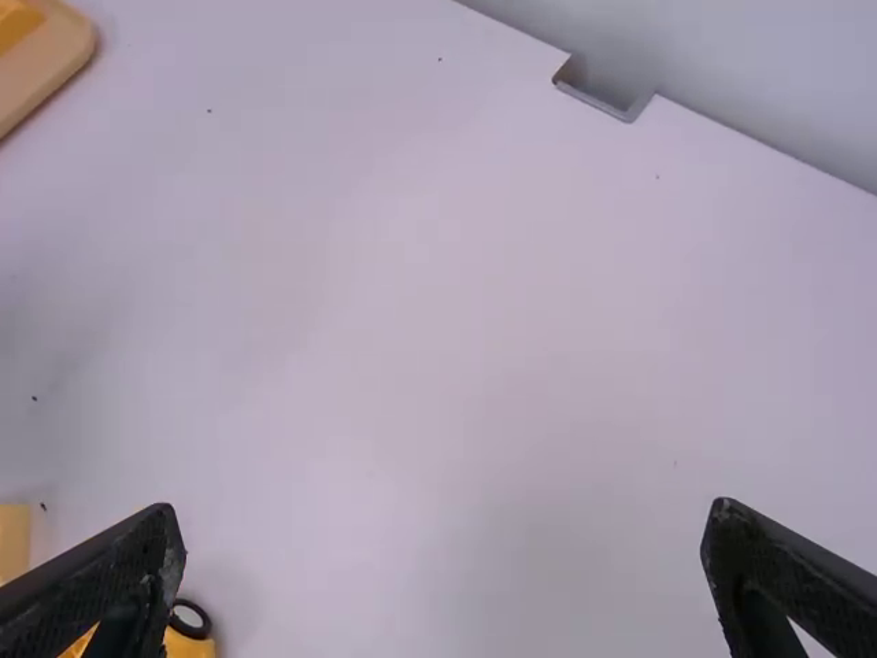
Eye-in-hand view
Give the depth of the pale yellow block located at column 14, row 514 relative to the camera. Use centimetres. -> about 29.0 centimeters
Am I to the right of the pale yellow block located at column 14, row 514, meaning I should slide left? -> yes
